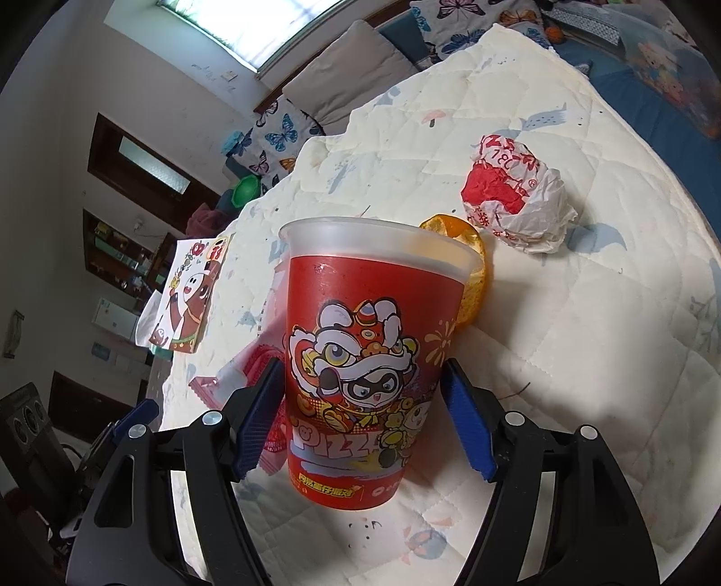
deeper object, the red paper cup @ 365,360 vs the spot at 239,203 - The spot at 239,203.
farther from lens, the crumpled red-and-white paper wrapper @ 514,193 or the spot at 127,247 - The spot at 127,247.
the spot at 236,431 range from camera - 6.9 cm.
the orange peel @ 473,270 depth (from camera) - 10.3 cm.
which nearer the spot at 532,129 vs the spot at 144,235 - The spot at 532,129.
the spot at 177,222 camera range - 240.8 cm.
